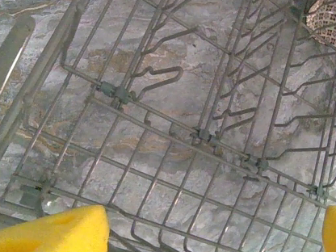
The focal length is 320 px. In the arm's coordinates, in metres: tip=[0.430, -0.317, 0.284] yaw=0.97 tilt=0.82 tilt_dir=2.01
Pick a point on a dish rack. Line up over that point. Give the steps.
Dish rack: pixel (190, 111)
Going straight down, the gripper lands at: (90, 194)
Gap right in the picture ≈ 0.108 m
Gap up in the picture ≈ 0.096 m
Picture right, in the arm's axes = (cos(yaw), sin(yaw)) = (cos(0.97), sin(0.97)) = (0.565, 0.825)
Picture up, in the arm's axes = (-sin(yaw), cos(yaw)) = (-0.825, 0.565)
Move = gap right * picture right + gap up * picture up = 0.108 * (0.565, 0.825) + 0.096 * (-0.825, 0.565) = (-0.018, 0.143) m
Goal = tip + move = (0.430, -0.317) + (-0.018, 0.143) = (0.412, -0.174) m
Length of the move = sqrt((-0.018)^2 + 0.143^2) = 0.144 m
Lined up already (within 0.02 m)? 0.144 >= 0.02, so no
